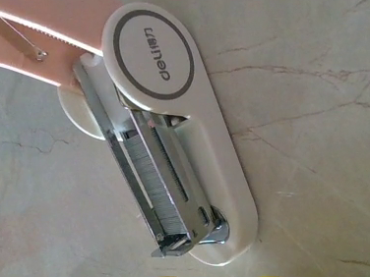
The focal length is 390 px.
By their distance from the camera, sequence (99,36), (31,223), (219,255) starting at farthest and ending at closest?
1. (31,223)
2. (219,255)
3. (99,36)

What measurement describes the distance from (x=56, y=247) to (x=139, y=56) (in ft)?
0.493

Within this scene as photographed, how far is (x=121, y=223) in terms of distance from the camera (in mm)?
146

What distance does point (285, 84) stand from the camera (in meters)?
0.081

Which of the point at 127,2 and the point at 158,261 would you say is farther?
the point at 158,261

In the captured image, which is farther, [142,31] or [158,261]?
[158,261]

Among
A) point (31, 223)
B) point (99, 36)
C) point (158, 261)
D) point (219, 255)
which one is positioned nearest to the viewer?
point (99, 36)

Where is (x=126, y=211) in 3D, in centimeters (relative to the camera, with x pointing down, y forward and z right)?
(2.7, 14.2, -2.1)

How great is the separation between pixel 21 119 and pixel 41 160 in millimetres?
22

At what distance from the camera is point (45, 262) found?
22.0 cm

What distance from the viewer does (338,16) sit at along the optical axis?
0.070 metres

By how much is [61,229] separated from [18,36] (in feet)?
0.407

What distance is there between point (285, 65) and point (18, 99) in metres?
0.144

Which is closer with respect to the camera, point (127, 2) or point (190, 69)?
point (190, 69)

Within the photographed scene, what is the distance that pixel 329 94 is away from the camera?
0.075m

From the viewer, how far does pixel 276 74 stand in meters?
0.082

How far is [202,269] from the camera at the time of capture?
0.118 meters

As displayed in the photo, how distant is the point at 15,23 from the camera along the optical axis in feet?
0.284

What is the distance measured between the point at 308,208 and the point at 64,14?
0.211ft

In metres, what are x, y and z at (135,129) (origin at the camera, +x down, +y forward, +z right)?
(-0.002, 0.094, -0.012)

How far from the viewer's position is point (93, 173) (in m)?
0.151

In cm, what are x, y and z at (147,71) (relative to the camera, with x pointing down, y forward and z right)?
(-1.4, 8.3, -0.8)

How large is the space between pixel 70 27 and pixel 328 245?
70mm
